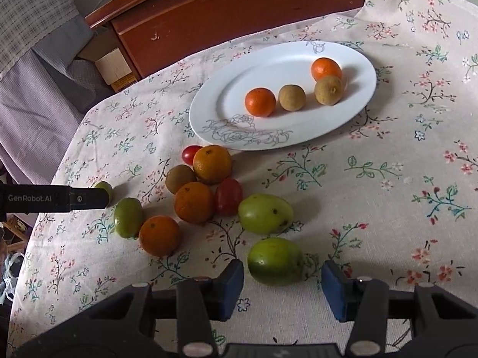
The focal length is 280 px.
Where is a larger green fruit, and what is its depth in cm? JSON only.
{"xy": [262, 214], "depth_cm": 18.2}
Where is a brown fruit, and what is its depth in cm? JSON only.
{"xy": [328, 88], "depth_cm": 24.3}
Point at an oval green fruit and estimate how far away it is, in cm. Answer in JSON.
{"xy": [128, 214], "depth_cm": 21.9}
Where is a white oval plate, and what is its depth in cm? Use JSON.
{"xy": [220, 119], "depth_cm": 28.2}
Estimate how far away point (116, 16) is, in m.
0.323
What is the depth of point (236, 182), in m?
0.217
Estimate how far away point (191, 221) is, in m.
0.208
